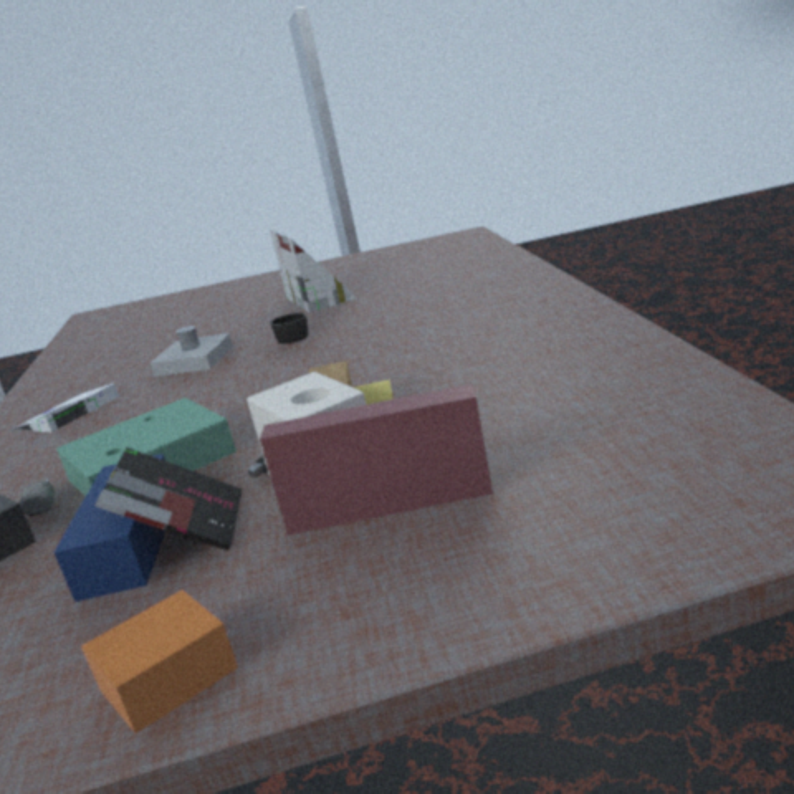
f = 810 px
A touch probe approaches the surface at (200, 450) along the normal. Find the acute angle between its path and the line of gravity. Approximately 90°.
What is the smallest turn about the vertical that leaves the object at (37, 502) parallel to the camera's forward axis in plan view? Approximately 12°.
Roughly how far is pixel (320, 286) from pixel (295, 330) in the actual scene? Approximately 14.8 cm.
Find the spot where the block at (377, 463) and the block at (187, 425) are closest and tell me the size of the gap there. Approximately 15.6 cm.
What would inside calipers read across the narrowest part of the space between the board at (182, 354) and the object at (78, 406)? Approximately 6.0 cm.
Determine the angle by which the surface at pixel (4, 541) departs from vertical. Approximately 0°.
